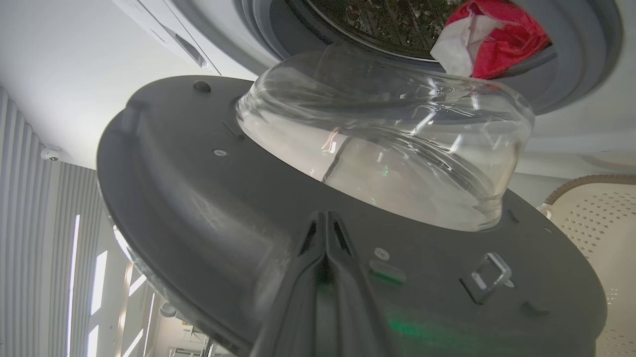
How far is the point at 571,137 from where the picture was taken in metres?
0.304

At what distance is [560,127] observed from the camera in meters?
0.300
